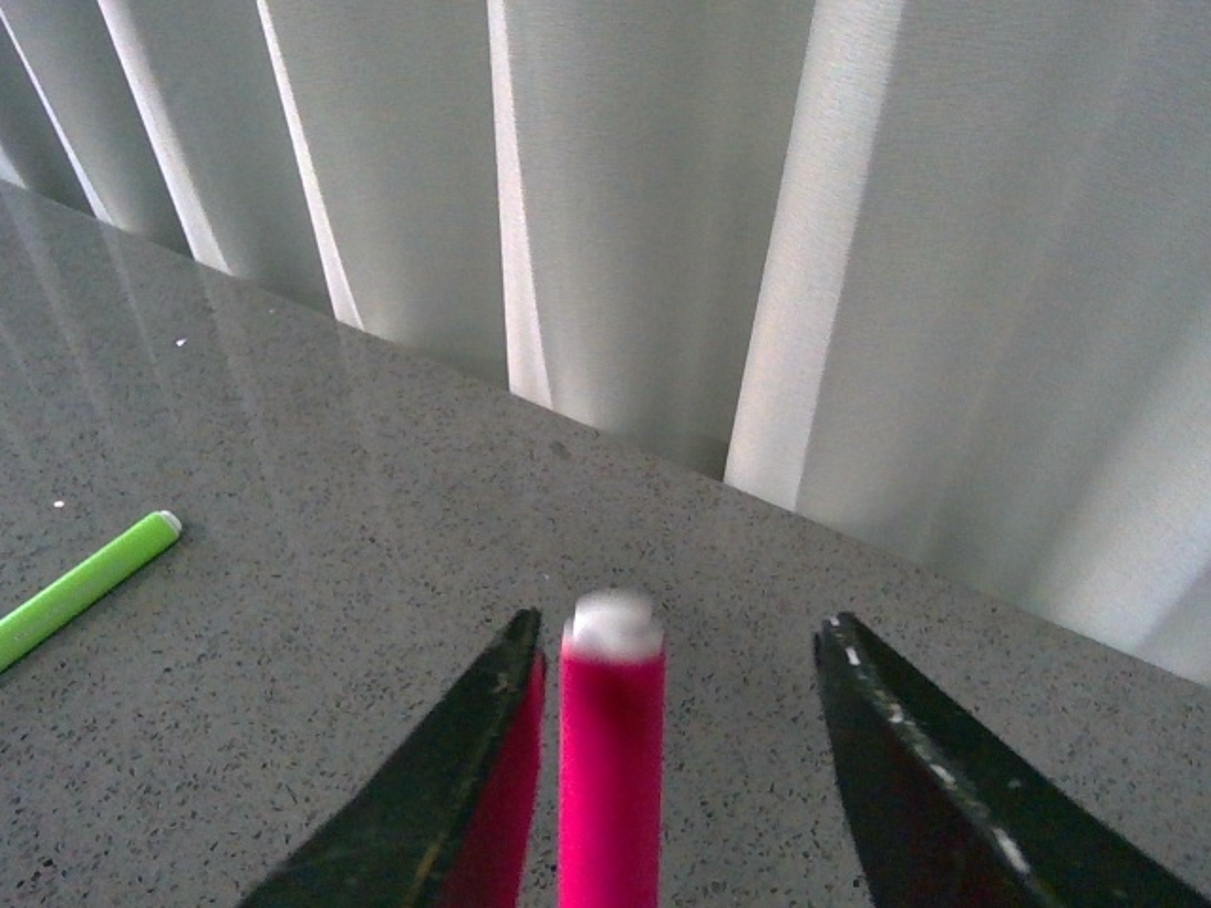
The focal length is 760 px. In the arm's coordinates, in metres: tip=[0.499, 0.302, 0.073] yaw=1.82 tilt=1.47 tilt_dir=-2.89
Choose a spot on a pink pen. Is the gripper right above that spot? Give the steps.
Pink pen: pixel (615, 804)
Where the gripper would land: (666, 634)
Gap right in the picture ≈ -0.006 m
Gap up in the picture ≈ -0.013 m
Picture right, in the arm's axes = (cos(yaw), sin(yaw)) = (cos(1.82), sin(1.82)) = (-0.247, 0.969)
Picture up, in the arm's axes = (-sin(yaw), cos(yaw)) = (-0.969, -0.247)
Move = gap right × picture right + gap up × picture up = -0.006 × (-0.247, 0.969) + (-0.013) × (-0.969, -0.247) = (0.014, -0.003) m
Goal = tip + move = (0.499, 0.302) + (0.014, -0.003) = (0.513, 0.299) m
Length of the move = √(0.014² + (-0.003)²) = 0.014 m
Lined up (within 0.02 m)? 0.014 < 0.02, so yes
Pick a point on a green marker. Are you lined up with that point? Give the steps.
Green marker: pixel (157, 530)
Where the gripper would land: (666, 634)
Gap right in the picture ≈ -0.209 m
Gap up in the picture ≈ 0.182 m
Picture right, in the arm's axes = (cos(yaw), sin(yaw)) = (cos(1.82), sin(1.82)) = (-0.247, 0.969)
Picture up, in the arm's axes = (-sin(yaw), cos(yaw)) = (-0.969, -0.247)
Move = gap right × picture right + gap up × picture up = -0.209 × (-0.247, 0.969) + 0.182 × (-0.969, -0.247) = (-0.125, -0.247) m
Goal = tip + move = (0.499, 0.302) + (-0.125, -0.247) = (0.374, 0.055) m
Length of the move = √((-0.125)² + (-0.247)²) = 0.277 m
Lined up (within 0.02 m)? 0.277 ≥ 0.02, so no
